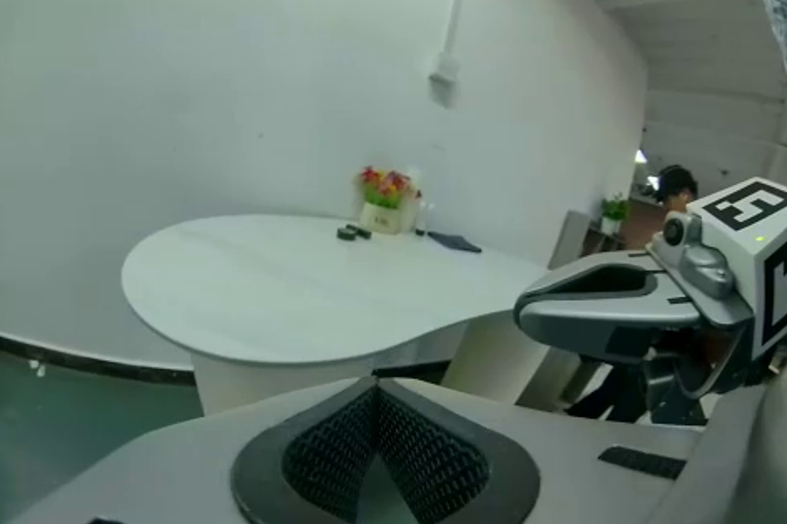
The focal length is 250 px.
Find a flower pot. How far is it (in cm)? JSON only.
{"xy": [376, 219], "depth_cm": 75.3}
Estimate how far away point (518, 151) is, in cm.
94.1
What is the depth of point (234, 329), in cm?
23.2
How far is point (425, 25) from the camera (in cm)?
65.5
